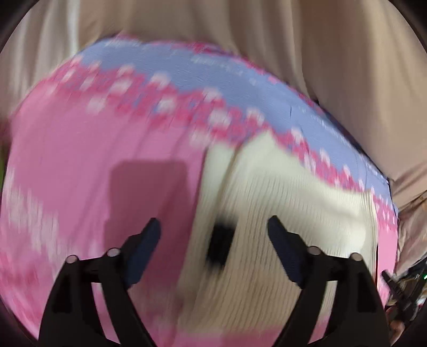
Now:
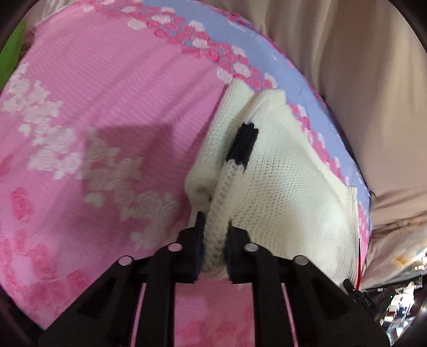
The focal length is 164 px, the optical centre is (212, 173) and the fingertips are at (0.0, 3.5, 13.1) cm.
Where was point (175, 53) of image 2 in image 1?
[142, 132]
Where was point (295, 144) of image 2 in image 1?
[296, 187]
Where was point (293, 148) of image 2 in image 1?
[293, 194]
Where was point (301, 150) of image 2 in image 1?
[304, 191]
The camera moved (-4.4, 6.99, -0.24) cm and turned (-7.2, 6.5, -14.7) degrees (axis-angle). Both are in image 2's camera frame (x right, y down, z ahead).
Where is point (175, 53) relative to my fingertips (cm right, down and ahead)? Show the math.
Match in image 1: (142, 132)
Lens distortion: too large to triangulate
Depth ≈ 19.2 cm
Right of the camera ≈ -5.5 cm
Down from the camera ≈ -17.9 cm
Offset = (right, down, depth) − fingertips = (-5.5, -17.9, 19.2) − (0.0, 3.5, 13.1) = (-5.5, -21.4, 6.1) cm
Would closing now pinch that exact spot? no
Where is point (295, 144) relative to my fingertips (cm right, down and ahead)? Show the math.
Match in image 1: (296, 187)
Lens distortion: too large to triangulate
Depth ≈ 23.2 cm
Right of the camera ≈ 13.1 cm
Down from the camera ≈ -4.6 cm
Offset = (right, down, depth) − fingertips = (13.1, -4.6, 23.2) − (0.0, 3.5, 13.1) = (13.1, -8.1, 10.1) cm
Would closing now pinch that exact spot? no
